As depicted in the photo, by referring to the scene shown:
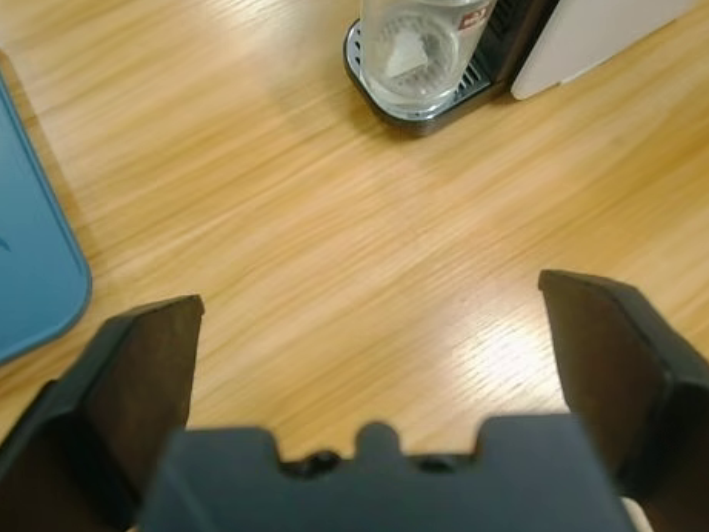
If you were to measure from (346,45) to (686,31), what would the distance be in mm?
269

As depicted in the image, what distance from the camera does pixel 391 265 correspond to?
29.9cm

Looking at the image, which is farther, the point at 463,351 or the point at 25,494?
the point at 463,351

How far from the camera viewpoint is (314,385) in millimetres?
273

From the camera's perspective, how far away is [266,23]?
0.344 metres

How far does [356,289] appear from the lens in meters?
0.293

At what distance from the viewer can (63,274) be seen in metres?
0.281

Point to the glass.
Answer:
(431,2)

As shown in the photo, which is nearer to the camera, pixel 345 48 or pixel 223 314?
pixel 223 314

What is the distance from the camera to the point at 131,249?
291 mm

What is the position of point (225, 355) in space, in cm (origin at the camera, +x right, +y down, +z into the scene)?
(-7.9, 5.5, 27.5)

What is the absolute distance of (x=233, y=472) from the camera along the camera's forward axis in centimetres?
5.0

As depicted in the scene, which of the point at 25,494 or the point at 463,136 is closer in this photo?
the point at 25,494

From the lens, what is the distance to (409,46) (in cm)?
25.2

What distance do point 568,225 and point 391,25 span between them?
17.2 centimetres

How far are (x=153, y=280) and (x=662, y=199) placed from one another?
348 millimetres

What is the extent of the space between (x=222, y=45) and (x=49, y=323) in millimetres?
214

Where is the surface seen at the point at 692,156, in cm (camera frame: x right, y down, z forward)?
(24.5, -7.9, 33.8)
